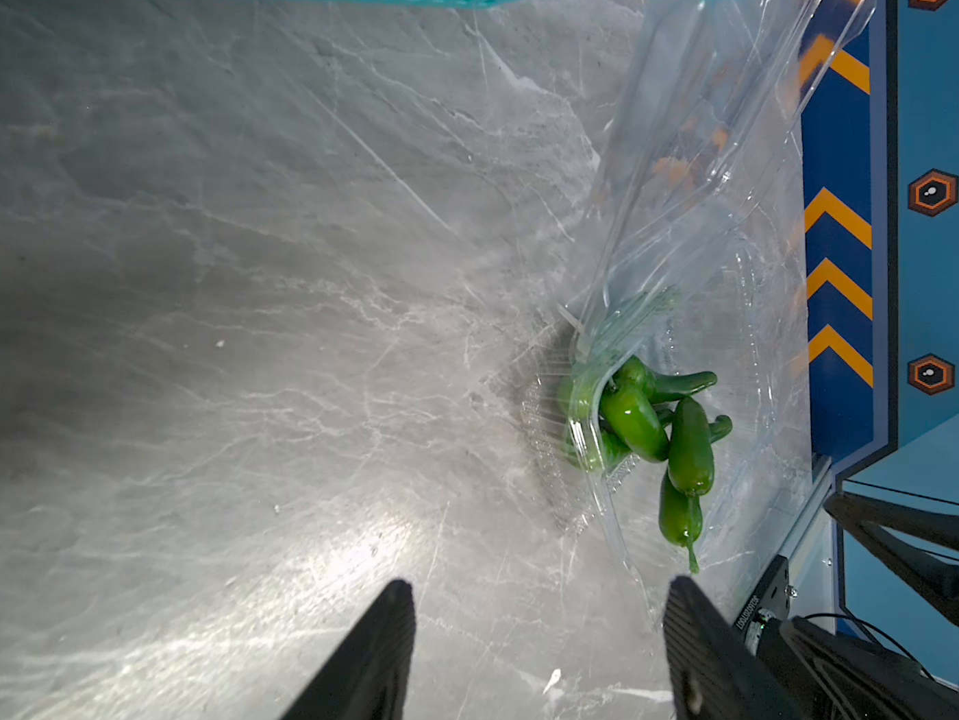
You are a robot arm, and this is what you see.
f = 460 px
Operator: Is the pepper seen at (692, 453) left or right of the gripper, and by how much?
Robot: 79 millimetres to the right
Operator: Robot self-check: advance 200 millimetres in gripper direction; still short of the pepper seen at (692, 453)?
Robot: no
